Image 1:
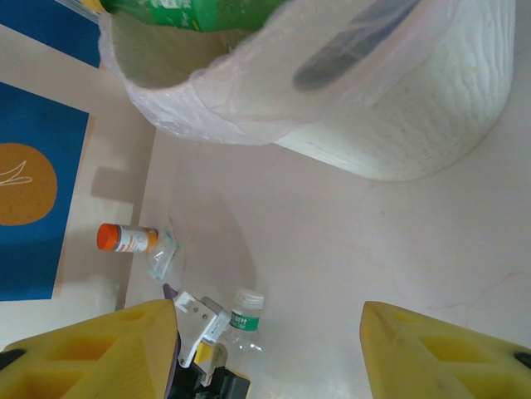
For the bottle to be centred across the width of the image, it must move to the right.
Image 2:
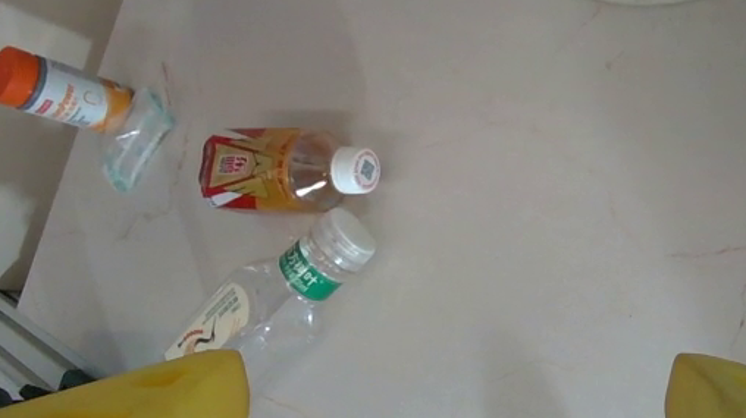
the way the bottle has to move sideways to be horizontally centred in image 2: right.
